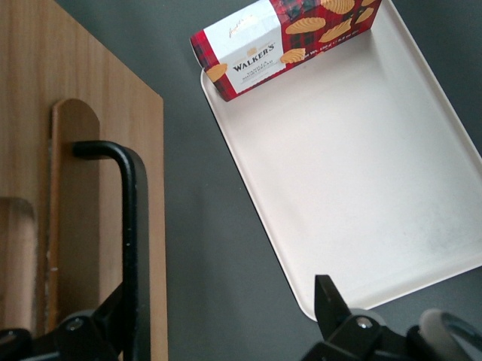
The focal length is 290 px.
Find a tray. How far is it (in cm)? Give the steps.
Position in the image: (357, 158)
Edges: (313, 59), (414, 290)
Span in the image = √((414 − 313)² + (290 − 59)²) = 252 px
Actual span ≈ 31.9 cm
Depth = focal length × actual span / span in the image = 290 × 31.9 / 252 = 36.7 cm
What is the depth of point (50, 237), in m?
0.13
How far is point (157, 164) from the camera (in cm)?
25.8
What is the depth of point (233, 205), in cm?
39.2
